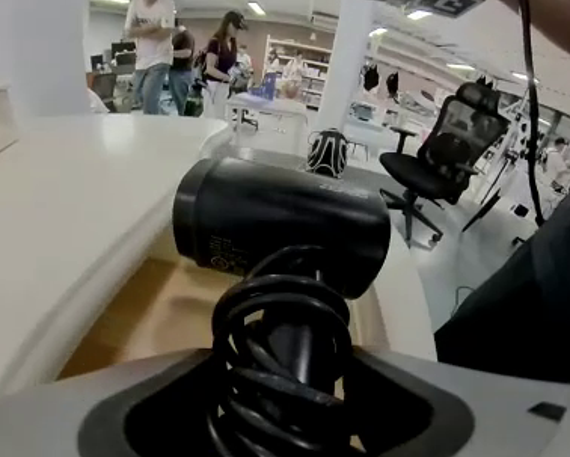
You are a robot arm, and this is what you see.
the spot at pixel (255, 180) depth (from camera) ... 124 millimetres
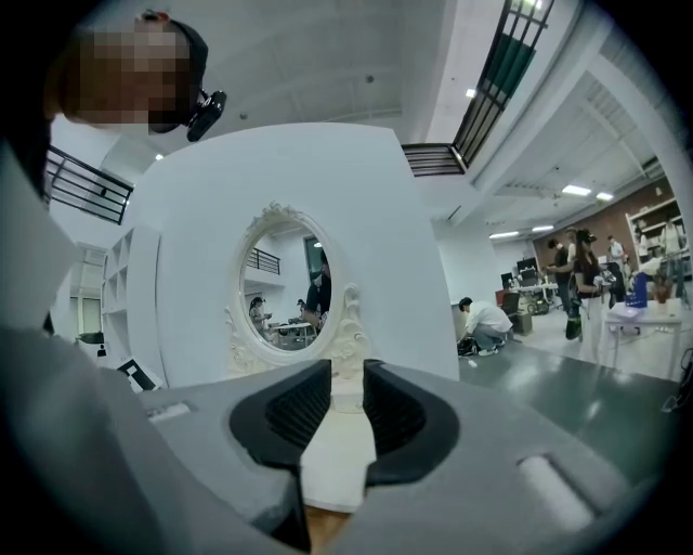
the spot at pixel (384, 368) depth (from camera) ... 94 millimetres
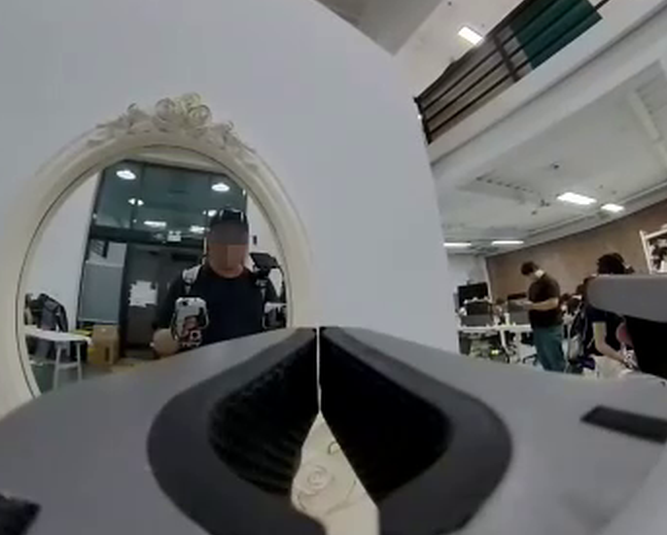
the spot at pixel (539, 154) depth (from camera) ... 2937 millimetres
